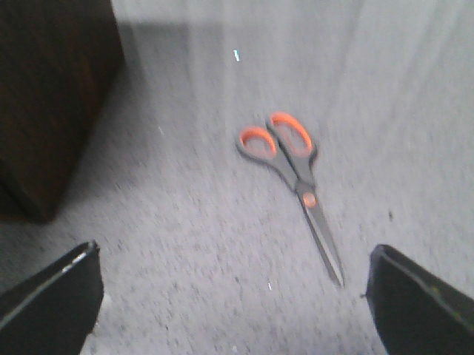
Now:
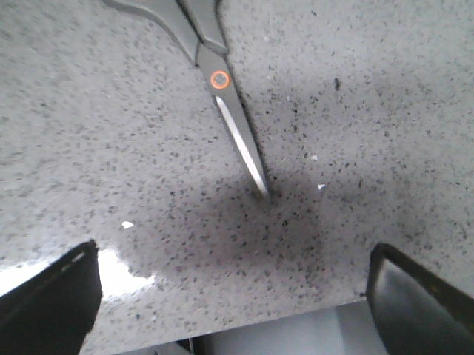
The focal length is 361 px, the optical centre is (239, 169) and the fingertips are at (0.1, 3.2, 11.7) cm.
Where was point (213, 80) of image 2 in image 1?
[305, 200]
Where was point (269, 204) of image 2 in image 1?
[342, 285]
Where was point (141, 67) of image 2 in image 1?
[260, 190]
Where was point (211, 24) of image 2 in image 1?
[305, 169]
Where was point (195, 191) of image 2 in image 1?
[286, 267]
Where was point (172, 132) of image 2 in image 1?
[274, 228]
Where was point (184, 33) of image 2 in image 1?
[287, 172]
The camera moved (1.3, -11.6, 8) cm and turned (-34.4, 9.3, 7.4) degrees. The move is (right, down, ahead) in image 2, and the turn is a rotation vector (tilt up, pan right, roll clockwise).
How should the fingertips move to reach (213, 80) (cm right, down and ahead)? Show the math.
Match in image 1: (305, 200)
Lens distortion: small
Corrected for the turn = (305, 200) rotated by (34.4, -9.3, -7.4) degrees = (237, -40)
Disparity in y = -40 - 80 = -120 px
Pixels from centre = -40 - 169 = -209 px
Depth = (focal length * move down - pixels from centre * move ahead) / disparity = (361 * (-11.6) - (-209) * 8) / (-120) = (-4187.6 - (-1672)) / (-120) = -2515.6 / (-120) = 21.0 cm
Right of the camera = (x - centre x) * depth / focal length = (213 - 239) * 21.0 / 361 = -1.5 cm
Down from the camera = (y - centre y) * depth / focal length = (80 - 169) * 21.0 / 361 = -5.2 cm
From the fingertips = (right, down, depth) - fingertips = (-1.5, -5.2, 21.0) - (0.1, 3.2, 11.7) = (-1.6, -8.4, 9.3) cm
Between the fingers? no
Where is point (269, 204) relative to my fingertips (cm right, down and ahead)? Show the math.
Match in image 1: (342, 285)
Lens distortion: small
Corrected for the turn = (342, 285) rotated by (34.4, -9.3, -7.4) degrees = (279, 51)
Disparity in y = 51 - 204 = -153 px
Pixels from centre = 51 - 169 = -118 px
Depth = (focal length * move down - pixels from centre * move ahead) / disparity = (361 * (-11.6) - (-118) * 8) / (-153) = (-4187.6 - (-944)) / (-153) = -3243.6 / (-153) = 21.2 cm
Right of the camera = (x - centre x) * depth / focal length = (269 - 239) * 21.2 / 361 = 1.8 cm
Down from the camera = (y - centre y) * depth / focal length = (204 - 169) * 21.2 / 361 = 2.1 cm
From the fingertips = (right, down, depth) - fingertips = (1.8, 2.1, 21.2) - (0.1, 3.2, 11.7) = (1.7, -1.1, 9.5) cm
Between the fingers? no
